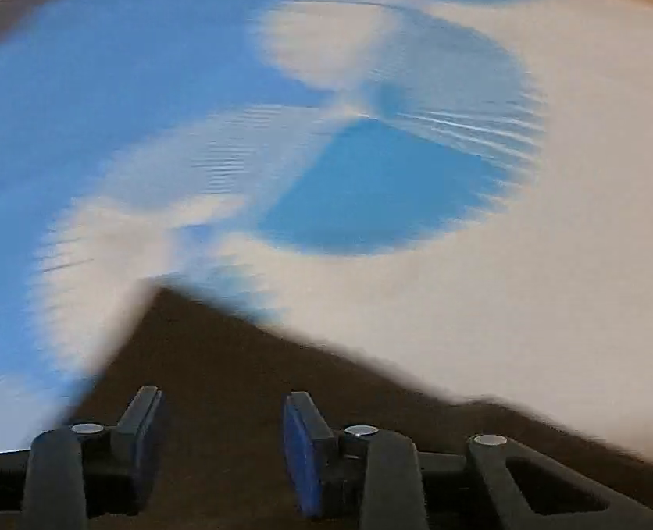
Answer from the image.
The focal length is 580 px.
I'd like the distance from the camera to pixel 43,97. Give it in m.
~0.652 m
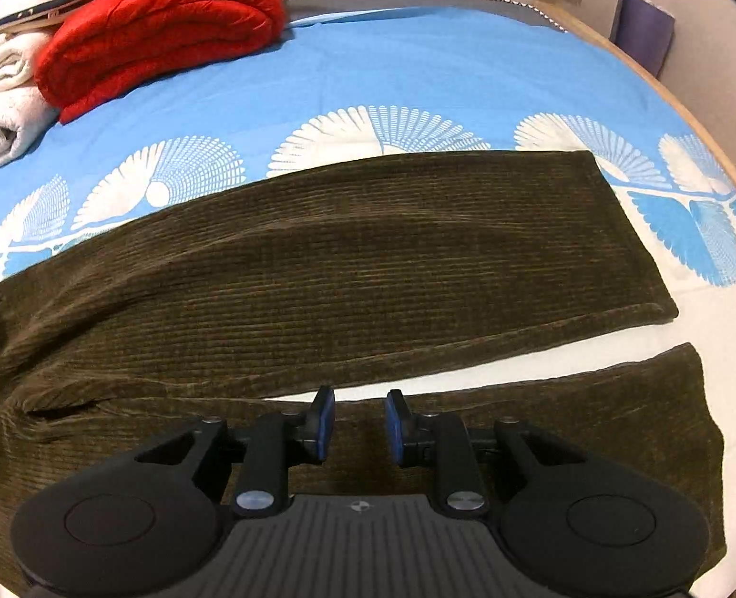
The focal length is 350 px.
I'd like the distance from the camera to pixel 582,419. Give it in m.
~0.242 m
